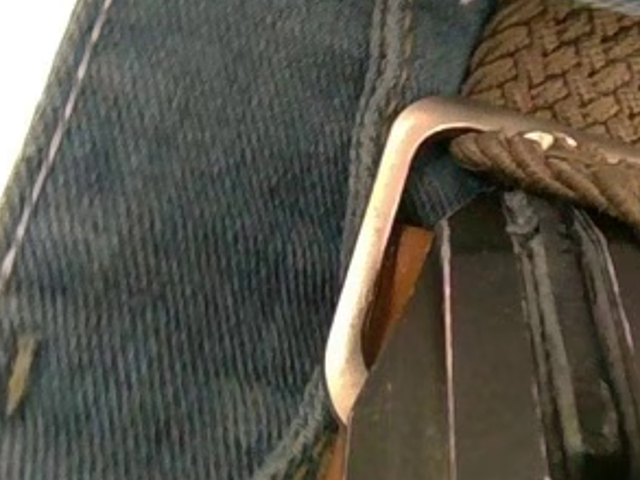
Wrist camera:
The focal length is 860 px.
Let me know the depth of the buckle at pixel (396, 217).
Answer: ~9.2 cm.
Let me know the depth of pixel (409, 94).
Answer: ~9.9 cm.
Let me know the depth of pixel (601, 241).
Answer: ~7.2 cm.
Let me know the depth of pixel (348, 136).
Answer: ~10.0 cm.
Let me know the depth of pixel (444, 14).
Answer: ~10.0 cm.
